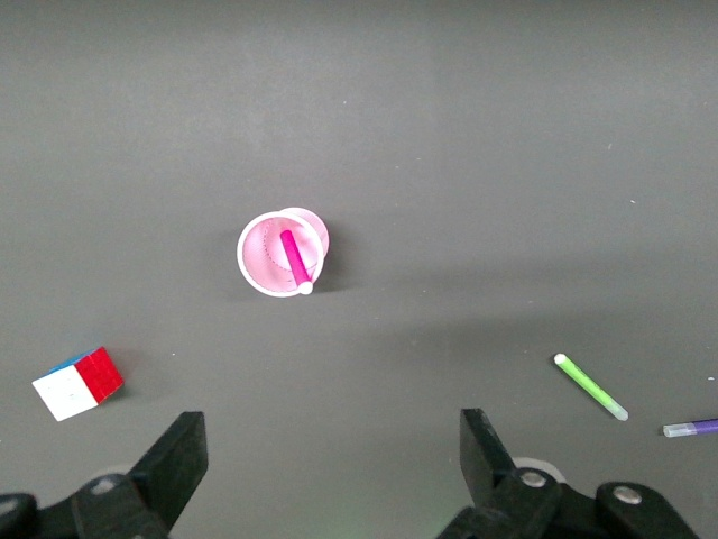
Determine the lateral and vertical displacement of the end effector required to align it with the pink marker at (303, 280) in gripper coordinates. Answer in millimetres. left by 51 millimetres, up by 31 millimetres
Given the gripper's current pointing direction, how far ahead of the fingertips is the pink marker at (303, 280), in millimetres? 286 millimetres
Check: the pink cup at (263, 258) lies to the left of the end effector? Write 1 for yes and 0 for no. 1
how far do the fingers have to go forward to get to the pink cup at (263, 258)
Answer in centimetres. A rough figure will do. 36 centimetres
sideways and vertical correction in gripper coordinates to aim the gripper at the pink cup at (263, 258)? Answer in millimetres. left by 108 millimetres, up by 49 millimetres
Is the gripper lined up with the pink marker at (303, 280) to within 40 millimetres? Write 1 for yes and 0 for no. 0
